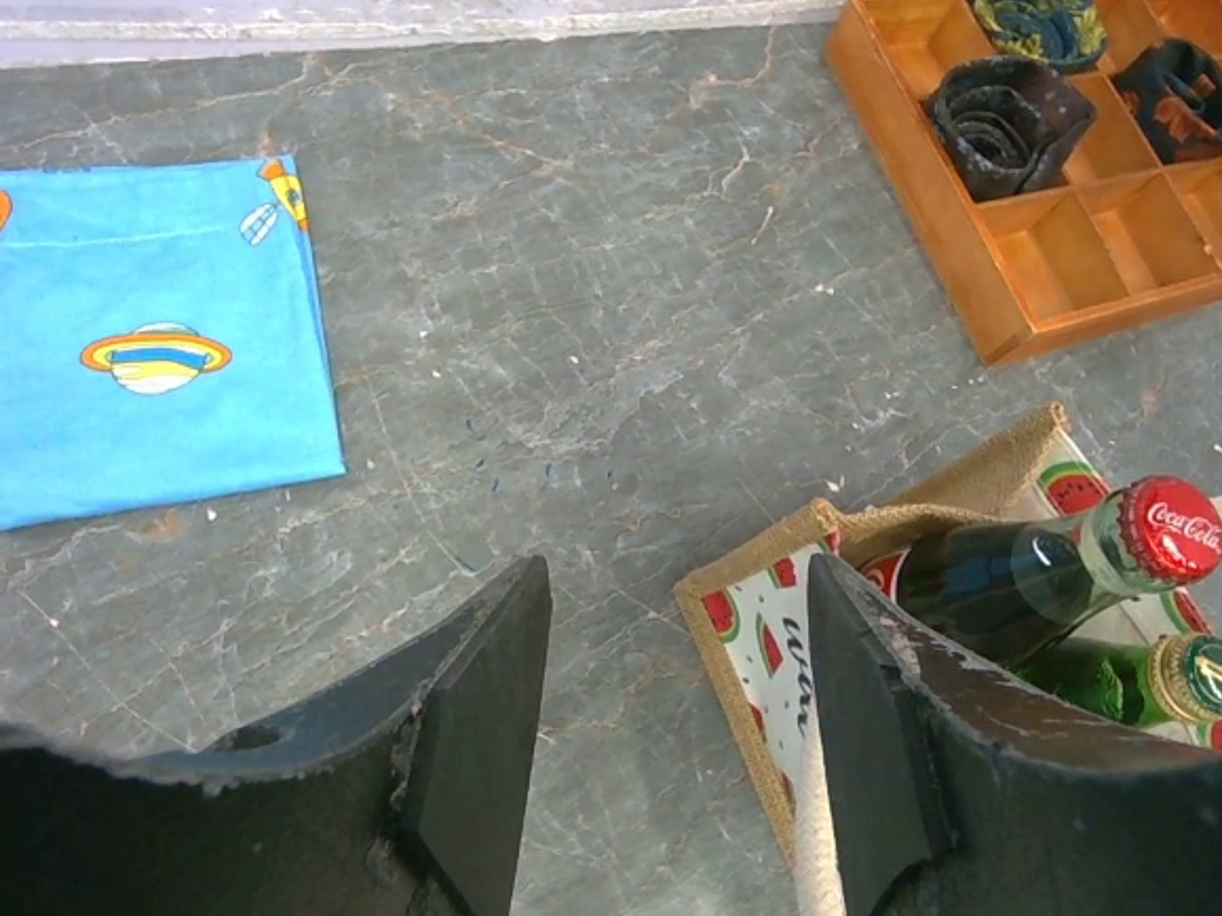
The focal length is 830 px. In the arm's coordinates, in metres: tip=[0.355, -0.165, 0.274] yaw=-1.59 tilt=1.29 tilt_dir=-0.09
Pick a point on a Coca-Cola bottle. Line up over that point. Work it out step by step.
Coca-Cola bottle: at (1005, 587)
Where the gripper would land: (546, 720)
Error right in the image ≈ 0.119 m
Error up in the image ≈ 0.022 m
Image right, in the arm's axes = (cos(yaw), sin(yaw)) = (cos(-1.59), sin(-1.59)) = (-0.019, -1.000)
Image up, in the arm's axes = (-sin(yaw), cos(yaw)) = (1.000, -0.019)
Move = error right × image right + error up × image up = 0.119 × (-0.019, -1.000) + 0.022 × (1.000, -0.019) = (0.020, -0.119) m
Target = tip + move = (0.355, -0.165) + (0.020, -0.119) = (0.375, -0.284) m
Length of the move = √(0.020² + (-0.119)²) = 0.121 m
Already lined up (within 0.02 m)? 0.121 ≥ 0.02, so no
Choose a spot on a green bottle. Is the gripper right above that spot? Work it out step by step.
Green bottle: at (1185, 678)
Where the gripper would land: (546, 720)
Error right in the image ≈ 0.183 m
Error up in the image ≈ -0.002 m
Image right, in the arm's axes = (cos(yaw), sin(yaw)) = (cos(-1.59), sin(-1.59)) = (-0.019, -1.000)
Image up, in the arm's axes = (-sin(yaw), cos(yaw)) = (1.000, -0.019)
Move = error right × image right + error up × image up = 0.183 × (-0.019, -1.000) + (-0.002) × (1.000, -0.019) = (-0.005, -0.183) m
Target = tip + move = (0.355, -0.165) + (-0.005, -0.183) = (0.350, -0.348) m
Length of the move = √((-0.005)² + (-0.183)²) = 0.183 m
Lined up (within 0.02 m)? 0.183 ≥ 0.02, so no
